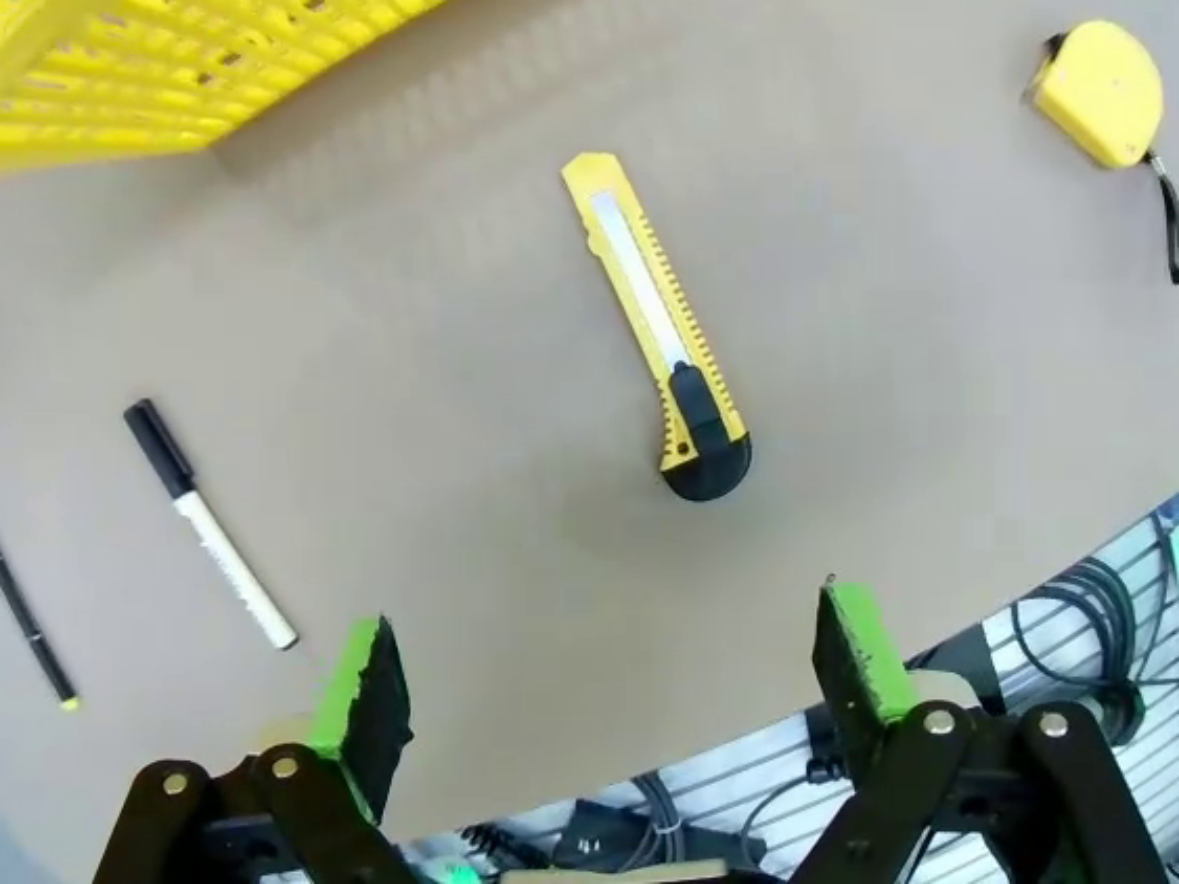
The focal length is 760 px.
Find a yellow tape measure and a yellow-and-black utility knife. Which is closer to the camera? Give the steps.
Yellow tape measure: at (1100, 91), depth ~ 24.4 cm
Yellow-and-black utility knife: at (658, 327), depth ~ 29.7 cm
Comparison: 24.4 < 29.7
Closer to the camera: yellow tape measure
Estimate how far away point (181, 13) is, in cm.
17.1
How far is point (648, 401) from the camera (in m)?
0.306
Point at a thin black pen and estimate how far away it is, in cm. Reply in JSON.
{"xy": [21, 606], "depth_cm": 36.1}
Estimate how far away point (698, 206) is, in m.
0.293
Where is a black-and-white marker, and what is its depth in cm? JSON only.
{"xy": [206, 522], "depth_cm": 33.1}
